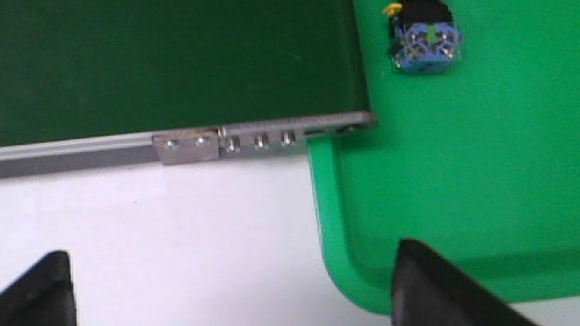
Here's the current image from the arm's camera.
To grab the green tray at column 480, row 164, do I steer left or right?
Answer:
right
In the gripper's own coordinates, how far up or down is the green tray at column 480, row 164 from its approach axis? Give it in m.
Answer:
down: 0.067 m
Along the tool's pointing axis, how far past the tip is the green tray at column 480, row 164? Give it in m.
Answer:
0.220 m
